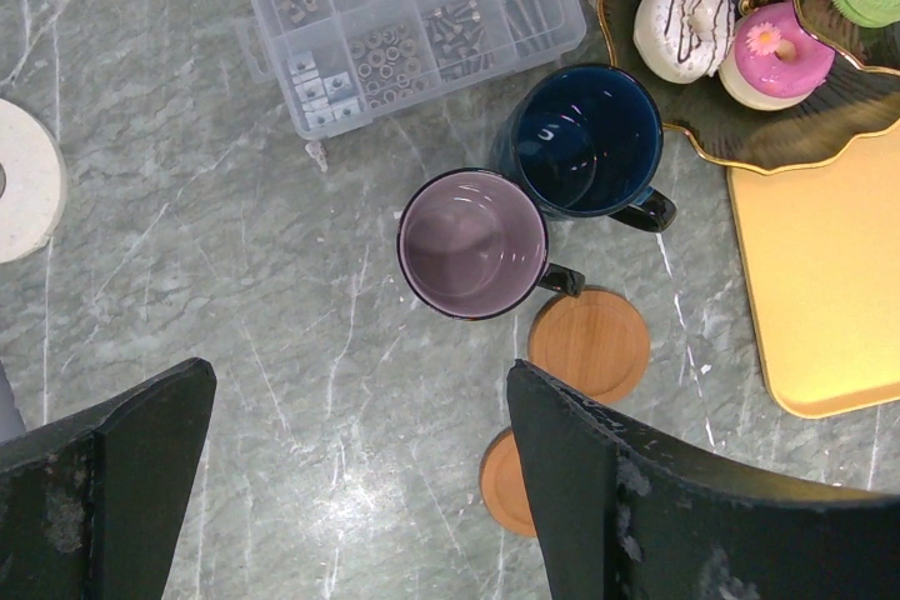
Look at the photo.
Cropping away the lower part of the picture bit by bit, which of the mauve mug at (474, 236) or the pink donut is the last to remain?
The pink donut
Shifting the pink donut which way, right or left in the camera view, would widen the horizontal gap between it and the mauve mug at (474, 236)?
Right
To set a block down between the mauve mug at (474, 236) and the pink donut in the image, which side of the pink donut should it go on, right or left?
Left
